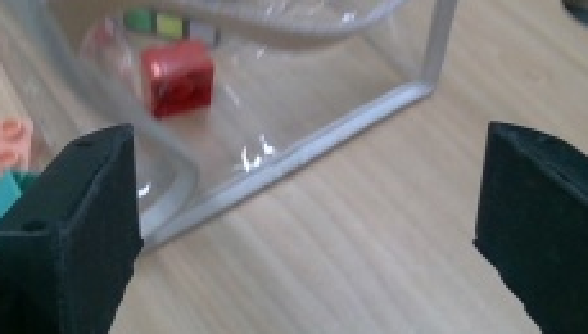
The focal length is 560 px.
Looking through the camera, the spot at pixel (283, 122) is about 28.9cm away.
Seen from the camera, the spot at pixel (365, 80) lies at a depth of 31.6cm.
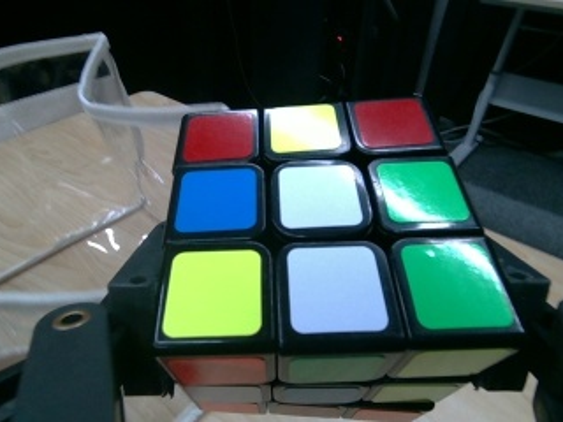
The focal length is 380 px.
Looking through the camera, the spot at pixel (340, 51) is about 187.0cm away.
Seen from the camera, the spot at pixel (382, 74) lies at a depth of 211.9cm.
